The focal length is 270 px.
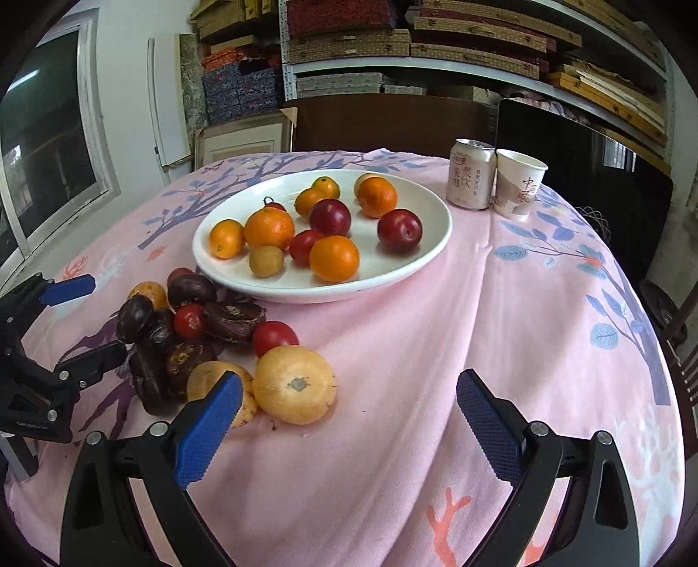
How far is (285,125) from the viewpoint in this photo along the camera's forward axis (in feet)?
3.328

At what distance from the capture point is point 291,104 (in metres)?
0.988

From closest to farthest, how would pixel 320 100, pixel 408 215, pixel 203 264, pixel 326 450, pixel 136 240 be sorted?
1. pixel 326 450
2. pixel 203 264
3. pixel 408 215
4. pixel 136 240
5. pixel 320 100

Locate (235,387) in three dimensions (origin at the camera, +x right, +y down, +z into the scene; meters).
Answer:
(-0.049, 0.038, 0.102)

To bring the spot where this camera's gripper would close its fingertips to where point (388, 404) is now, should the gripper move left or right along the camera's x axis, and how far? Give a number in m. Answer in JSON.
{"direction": "right", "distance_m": 0.020}

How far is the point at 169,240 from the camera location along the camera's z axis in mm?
300

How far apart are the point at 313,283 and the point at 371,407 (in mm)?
108

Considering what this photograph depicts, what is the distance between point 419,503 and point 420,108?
3.833ft

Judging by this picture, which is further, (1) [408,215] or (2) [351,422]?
(1) [408,215]

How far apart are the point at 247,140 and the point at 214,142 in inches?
9.33

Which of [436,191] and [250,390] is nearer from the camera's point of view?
[250,390]

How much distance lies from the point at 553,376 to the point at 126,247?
20.69 inches

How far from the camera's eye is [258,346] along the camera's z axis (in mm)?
155

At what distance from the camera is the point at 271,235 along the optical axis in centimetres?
22.0

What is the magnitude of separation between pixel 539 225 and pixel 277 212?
0.318 m

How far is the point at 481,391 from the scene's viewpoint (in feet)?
0.291

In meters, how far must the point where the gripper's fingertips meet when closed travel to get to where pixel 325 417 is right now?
0.035

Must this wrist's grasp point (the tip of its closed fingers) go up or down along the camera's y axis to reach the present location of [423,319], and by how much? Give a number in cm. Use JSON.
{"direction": "up", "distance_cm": 2.1}

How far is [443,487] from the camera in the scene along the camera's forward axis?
0.101 m

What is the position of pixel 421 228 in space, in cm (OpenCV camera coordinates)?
(6.0, -5.9, 22.1)

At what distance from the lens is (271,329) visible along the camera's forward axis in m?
0.157

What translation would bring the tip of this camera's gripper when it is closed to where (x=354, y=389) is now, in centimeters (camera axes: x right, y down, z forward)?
(0.1, 1.8, 2.3)

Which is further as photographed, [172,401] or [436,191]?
[436,191]

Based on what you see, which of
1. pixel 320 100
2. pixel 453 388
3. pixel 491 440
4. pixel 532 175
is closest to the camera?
pixel 491 440

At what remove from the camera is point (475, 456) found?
111mm

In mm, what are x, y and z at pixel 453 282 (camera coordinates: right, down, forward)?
(87, -12, 216)

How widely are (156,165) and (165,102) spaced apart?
37.3cm
